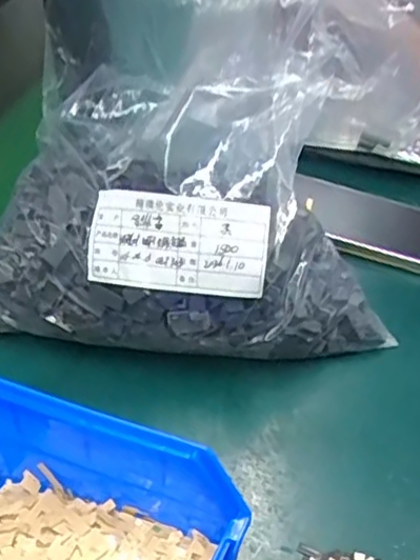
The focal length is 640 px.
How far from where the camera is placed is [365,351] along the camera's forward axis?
421 millimetres

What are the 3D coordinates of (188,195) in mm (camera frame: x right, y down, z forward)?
(-10, -42, 362)

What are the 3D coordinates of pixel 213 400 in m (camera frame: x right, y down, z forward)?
(0.002, 0.074, 0.384)

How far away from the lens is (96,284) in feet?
1.246

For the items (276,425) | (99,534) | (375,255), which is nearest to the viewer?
(99,534)

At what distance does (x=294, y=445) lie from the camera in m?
0.355

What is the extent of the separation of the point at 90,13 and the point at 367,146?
0.649 feet

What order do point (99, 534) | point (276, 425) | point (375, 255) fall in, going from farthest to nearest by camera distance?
1. point (375, 255)
2. point (276, 425)
3. point (99, 534)

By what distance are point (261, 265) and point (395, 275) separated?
0.582 feet

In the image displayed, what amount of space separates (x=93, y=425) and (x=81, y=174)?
0.197m

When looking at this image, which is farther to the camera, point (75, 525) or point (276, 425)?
point (276, 425)

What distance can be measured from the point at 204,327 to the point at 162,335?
2.7cm

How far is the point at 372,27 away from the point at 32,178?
0.736 feet

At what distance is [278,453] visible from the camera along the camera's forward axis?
35.2 cm

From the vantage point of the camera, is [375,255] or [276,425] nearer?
[276,425]

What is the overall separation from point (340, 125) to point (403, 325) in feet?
0.467

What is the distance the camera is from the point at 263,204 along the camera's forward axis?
36.7 cm

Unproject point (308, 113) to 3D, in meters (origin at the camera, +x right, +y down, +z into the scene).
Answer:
(0.059, -0.094, 0.402)

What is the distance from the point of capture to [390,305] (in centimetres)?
45.4

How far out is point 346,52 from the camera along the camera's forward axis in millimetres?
417

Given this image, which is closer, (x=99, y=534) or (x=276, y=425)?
(x=99, y=534)

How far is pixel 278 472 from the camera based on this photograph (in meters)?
0.342

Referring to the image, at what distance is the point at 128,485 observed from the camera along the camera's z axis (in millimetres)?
294
